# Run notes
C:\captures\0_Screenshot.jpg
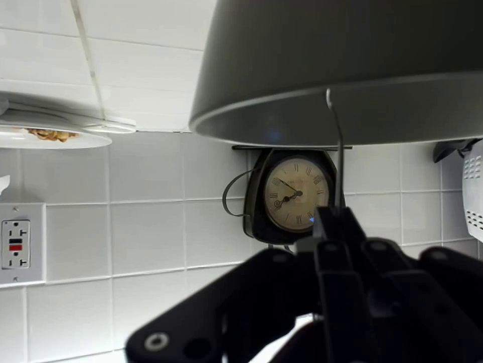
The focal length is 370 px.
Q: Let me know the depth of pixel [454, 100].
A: That's 17.3 cm.
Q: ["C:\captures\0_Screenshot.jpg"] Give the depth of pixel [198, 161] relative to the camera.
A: I'd estimate 61.4 cm.
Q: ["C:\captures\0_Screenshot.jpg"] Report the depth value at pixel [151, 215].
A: I'd say 59.1 cm.
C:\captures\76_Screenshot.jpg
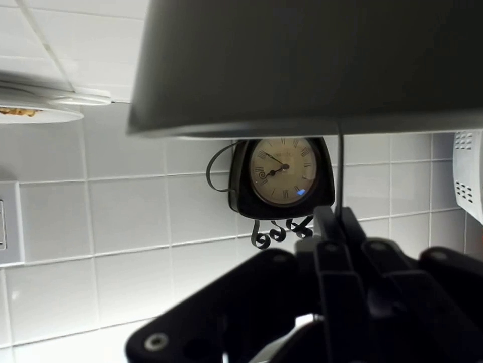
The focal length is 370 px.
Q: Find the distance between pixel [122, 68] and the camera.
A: The depth is 33.7 cm.
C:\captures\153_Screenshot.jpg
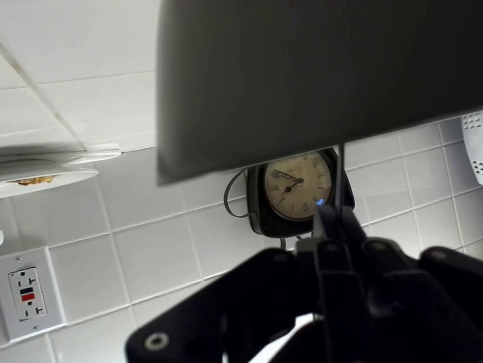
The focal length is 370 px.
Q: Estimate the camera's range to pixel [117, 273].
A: Somewhere near 55.8 cm.
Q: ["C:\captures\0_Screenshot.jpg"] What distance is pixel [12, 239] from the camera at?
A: It's 53.2 cm away.
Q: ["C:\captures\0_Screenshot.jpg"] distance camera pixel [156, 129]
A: About 58.3 cm.
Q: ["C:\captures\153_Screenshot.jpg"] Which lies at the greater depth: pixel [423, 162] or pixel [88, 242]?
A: The more distant is pixel [423, 162].
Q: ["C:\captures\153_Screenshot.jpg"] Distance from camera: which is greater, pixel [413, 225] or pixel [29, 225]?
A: The farther one is pixel [413, 225].
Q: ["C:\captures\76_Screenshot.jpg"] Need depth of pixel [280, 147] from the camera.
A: Roughly 59.4 cm from the viewpoint.
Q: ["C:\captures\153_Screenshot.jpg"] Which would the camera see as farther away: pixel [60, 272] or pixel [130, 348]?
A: That's pixel [60, 272].
